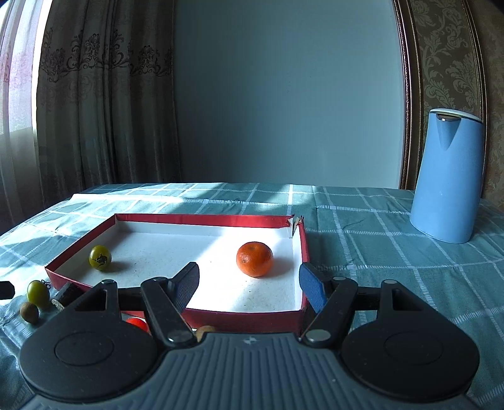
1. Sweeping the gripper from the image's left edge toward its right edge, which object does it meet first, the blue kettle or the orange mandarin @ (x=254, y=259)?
the orange mandarin
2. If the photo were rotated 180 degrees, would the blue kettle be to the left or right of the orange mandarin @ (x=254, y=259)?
left
